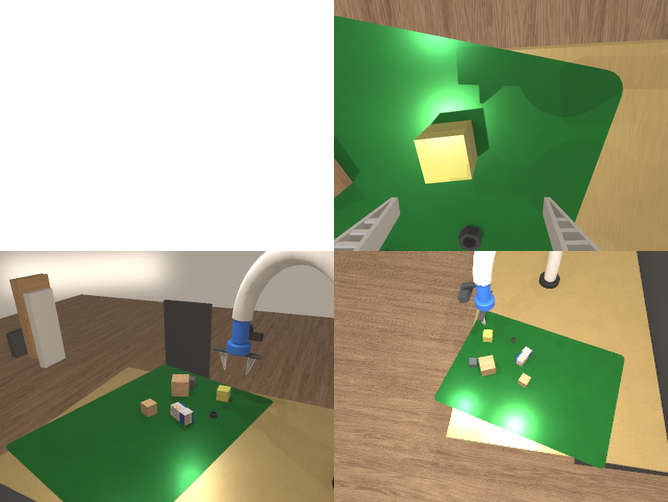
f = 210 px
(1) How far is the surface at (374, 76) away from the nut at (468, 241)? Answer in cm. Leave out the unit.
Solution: 17.0
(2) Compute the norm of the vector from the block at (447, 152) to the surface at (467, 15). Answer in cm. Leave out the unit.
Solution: 96.6
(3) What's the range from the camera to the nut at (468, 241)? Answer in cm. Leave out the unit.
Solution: 20.7
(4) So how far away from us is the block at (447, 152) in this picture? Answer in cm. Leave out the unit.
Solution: 14.3
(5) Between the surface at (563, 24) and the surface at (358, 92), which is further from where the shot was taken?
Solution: surface at (563, 24)
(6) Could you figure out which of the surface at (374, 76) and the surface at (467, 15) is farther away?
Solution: surface at (467, 15)
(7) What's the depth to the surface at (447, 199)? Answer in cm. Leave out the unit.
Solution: 19.6
